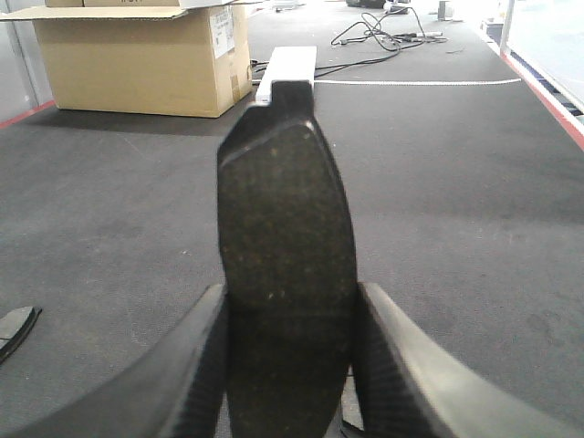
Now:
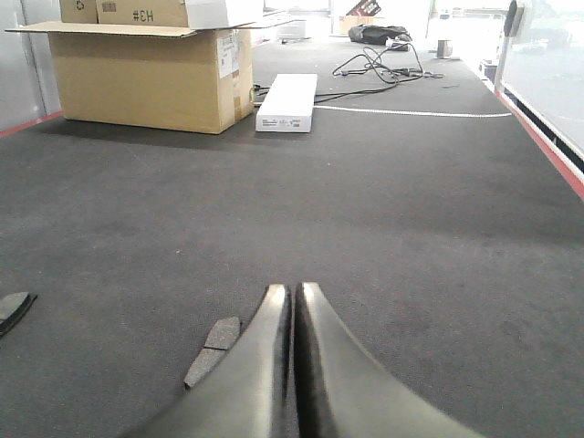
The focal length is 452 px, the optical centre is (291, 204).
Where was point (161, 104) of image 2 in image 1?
[156, 89]
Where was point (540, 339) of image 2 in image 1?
[570, 333]
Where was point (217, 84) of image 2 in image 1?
[213, 65]
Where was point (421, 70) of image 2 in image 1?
[423, 35]
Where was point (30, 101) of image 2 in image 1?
[21, 92]
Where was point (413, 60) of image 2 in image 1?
[414, 24]
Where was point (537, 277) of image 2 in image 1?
[561, 263]
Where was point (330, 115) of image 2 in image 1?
[332, 90]
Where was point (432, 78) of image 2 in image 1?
[435, 42]
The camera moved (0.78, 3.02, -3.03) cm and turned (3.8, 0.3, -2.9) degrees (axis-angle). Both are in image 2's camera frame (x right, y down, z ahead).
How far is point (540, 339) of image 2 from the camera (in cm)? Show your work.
Match in image 1: (570, 333)
Lens distortion: small
Corrected for the turn = (570, 333) rotated by (-3.8, -0.3, 2.9) degrees = (565, 380)
Disparity in y = 380 - 339 = 41 px
Pixels from centre = 380 - 204 = 176 px
Depth = (focal length × move down - pixels from centre × move ahead) / disparity = (452 × 3.02 - 176 × (-3.03)) / 41 = (1365.04 - (-533.28)) / 41 = 1898.32 / 41 = 46.3 cm
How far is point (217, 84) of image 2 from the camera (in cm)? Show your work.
Match in image 1: (213, 65)
Lens distortion: small
Corrected for the turn = (213, 65) rotated by (-3.8, -0.3, 2.9) degrees = (218, 93)
Disparity in y = 93 - 84 = 9 px, too small to triangulate
Depth ≈ 107.0 cm
